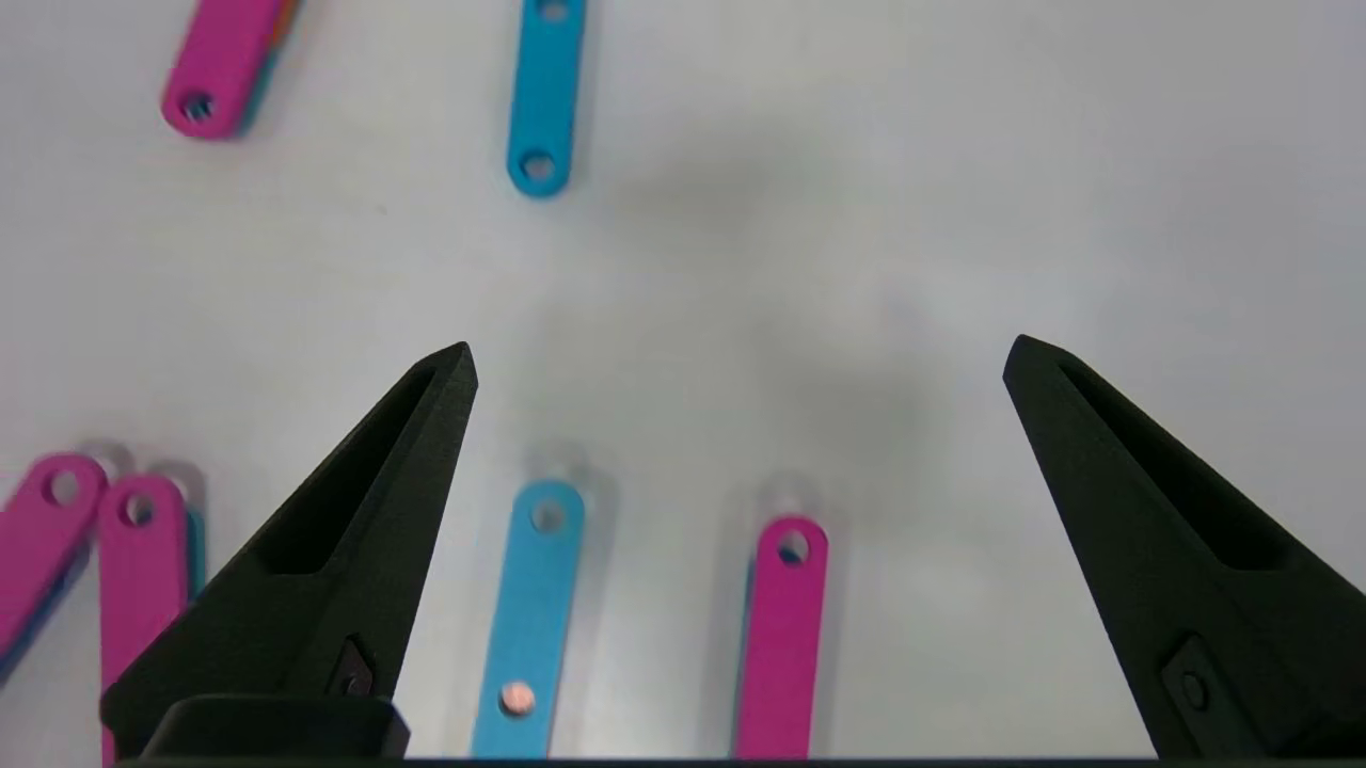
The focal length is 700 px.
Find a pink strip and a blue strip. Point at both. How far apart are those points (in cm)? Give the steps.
Pink strip: pixel (784, 593), depth ~ 19.4 cm
Blue strip: pixel (528, 633), depth ~ 18.9 cm
Gap across the image ~ 7.1 cm
Depth gap = 19.4 - 18.9 = 0.5 cm
Total distance = sqrt(gap across the image**2 + depth gap**2) = sqrt(7.1**2 + 0.5**2) = 7.1 cm
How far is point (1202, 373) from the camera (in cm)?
22.3
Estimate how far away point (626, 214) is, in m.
0.213
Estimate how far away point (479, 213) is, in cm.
21.0
